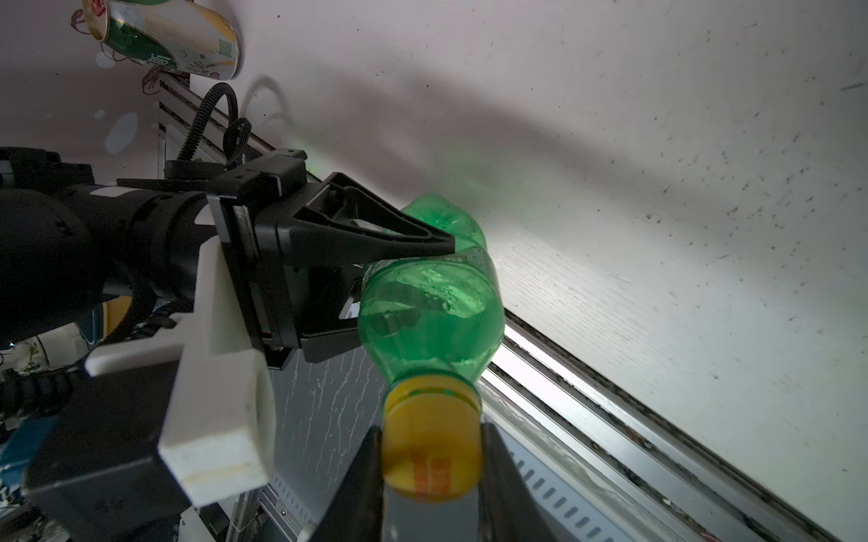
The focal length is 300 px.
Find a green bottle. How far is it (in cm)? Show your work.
Pixel: (432, 307)
Edges: (372, 358), (503, 336)
Span in pixels = √((503 - 372)² + (358 - 336)²) = 133 px
Real span ≈ 5.5 cm
Depth = focal length · real span / span in pixels = 300 · 5.5 / 133 = 12.4 cm
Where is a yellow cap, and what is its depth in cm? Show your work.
Pixel: (432, 437)
Edges: (382, 437), (480, 437)
Span in pixels = 480 - 382 = 98 px
Real span ≈ 2.7 cm
Depth = focal length · real span / span in pixels = 300 · 2.7 / 98 = 8.3 cm
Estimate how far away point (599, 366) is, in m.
0.243
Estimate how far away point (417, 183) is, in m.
0.285
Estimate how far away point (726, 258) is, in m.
0.193
